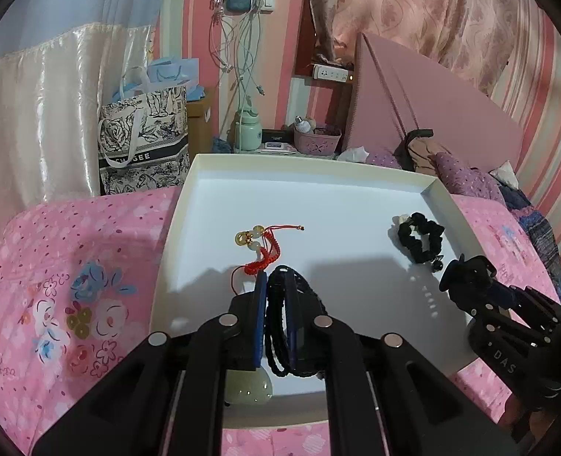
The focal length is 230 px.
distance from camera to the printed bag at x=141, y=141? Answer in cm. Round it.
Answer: Approx. 44 centimeters
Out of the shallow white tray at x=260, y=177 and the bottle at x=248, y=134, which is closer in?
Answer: The shallow white tray
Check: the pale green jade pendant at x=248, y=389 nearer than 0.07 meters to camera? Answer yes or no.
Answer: No
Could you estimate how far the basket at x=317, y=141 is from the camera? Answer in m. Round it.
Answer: Approx. 0.89 meters
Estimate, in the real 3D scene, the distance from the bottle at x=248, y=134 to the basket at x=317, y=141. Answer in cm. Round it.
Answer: Approx. 28 centimeters
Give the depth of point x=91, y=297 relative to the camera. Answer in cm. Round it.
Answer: Approx. 13 centimeters
